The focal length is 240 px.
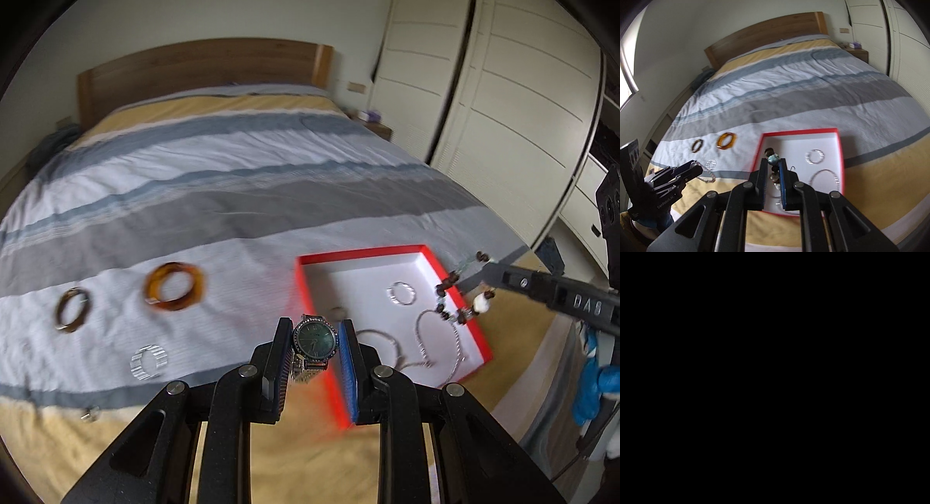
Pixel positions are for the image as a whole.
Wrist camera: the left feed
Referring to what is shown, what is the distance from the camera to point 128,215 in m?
0.345

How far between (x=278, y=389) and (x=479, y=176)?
5.087 ft

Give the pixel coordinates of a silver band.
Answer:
[150,362]

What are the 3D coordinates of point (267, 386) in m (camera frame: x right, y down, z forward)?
(-0.017, 0.042, 0.074)

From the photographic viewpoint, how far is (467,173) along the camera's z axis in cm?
118.8

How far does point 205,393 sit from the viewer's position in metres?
0.070

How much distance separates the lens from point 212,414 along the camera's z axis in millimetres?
55

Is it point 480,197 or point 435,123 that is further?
point 435,123

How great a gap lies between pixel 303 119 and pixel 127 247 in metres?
0.967

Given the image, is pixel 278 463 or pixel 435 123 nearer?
pixel 278 463

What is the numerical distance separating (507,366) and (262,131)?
93.3 centimetres

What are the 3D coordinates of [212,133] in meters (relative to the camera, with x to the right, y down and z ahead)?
(-0.363, -0.459, 0.693)

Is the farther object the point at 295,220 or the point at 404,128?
the point at 404,128

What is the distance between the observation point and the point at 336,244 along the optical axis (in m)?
0.364

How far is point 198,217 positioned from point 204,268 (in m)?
0.116

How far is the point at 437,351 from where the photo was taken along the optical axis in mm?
263

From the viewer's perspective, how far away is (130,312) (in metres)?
0.225

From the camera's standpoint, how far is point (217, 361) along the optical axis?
0.214 metres

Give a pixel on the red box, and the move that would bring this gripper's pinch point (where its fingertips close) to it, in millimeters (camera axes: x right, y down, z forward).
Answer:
(479, 338), offset (212, 61, 116)
